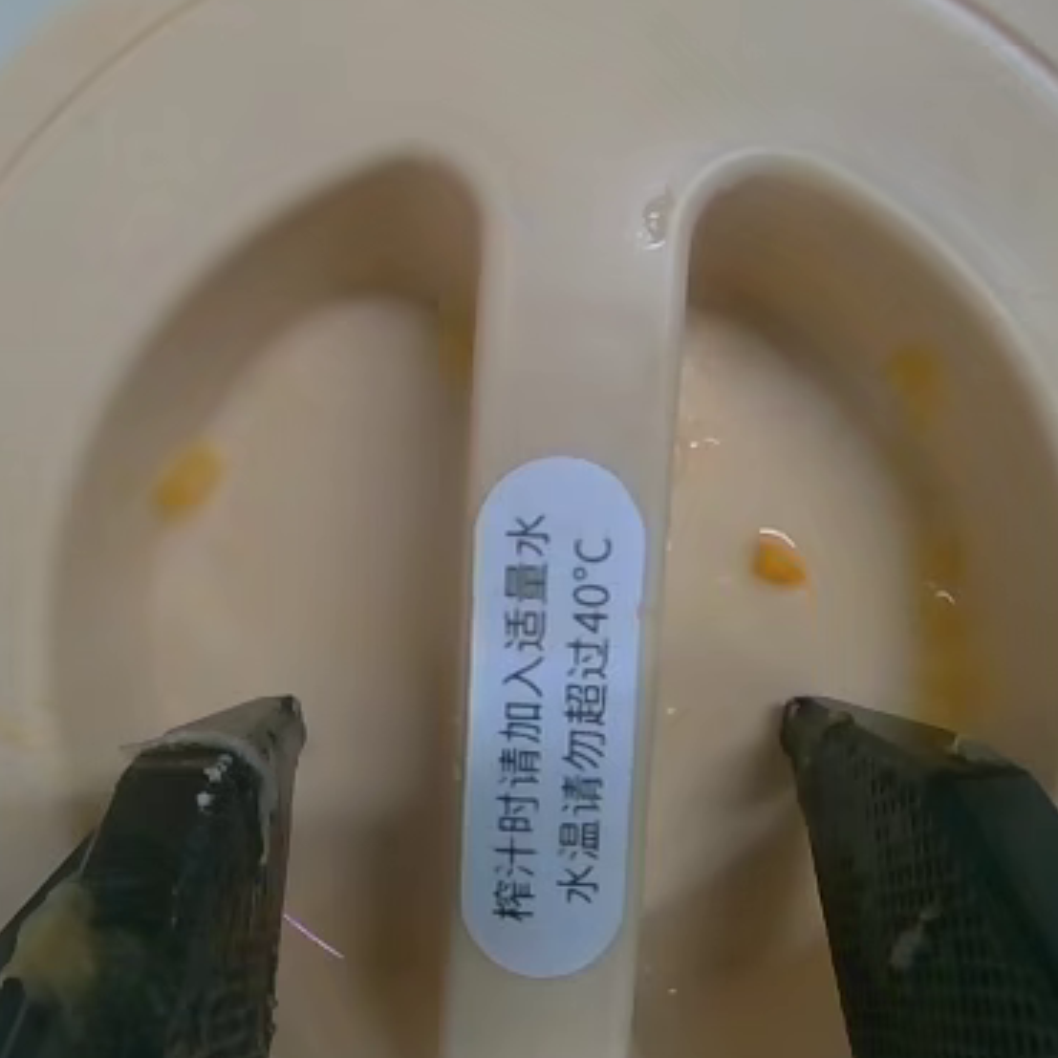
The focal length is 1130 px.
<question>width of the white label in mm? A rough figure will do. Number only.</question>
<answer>12</answer>
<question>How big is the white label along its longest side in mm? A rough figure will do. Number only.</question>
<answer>39</answer>
